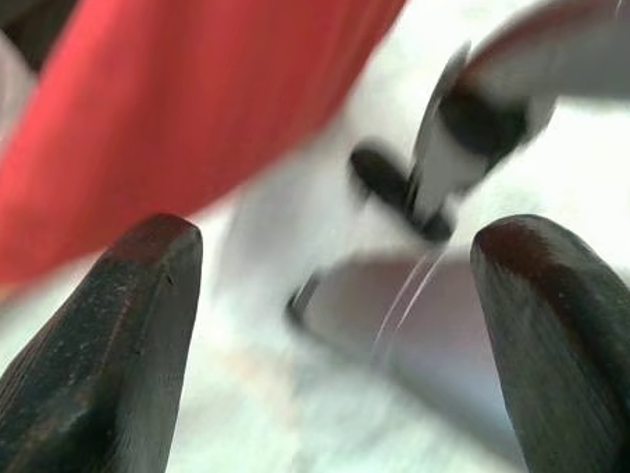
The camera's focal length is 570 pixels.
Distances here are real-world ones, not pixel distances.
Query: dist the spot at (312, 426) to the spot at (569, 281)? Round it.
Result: About 69 cm.
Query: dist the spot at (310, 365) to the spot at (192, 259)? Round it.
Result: About 66 cm.
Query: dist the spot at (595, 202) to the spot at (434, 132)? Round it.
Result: About 43 cm.
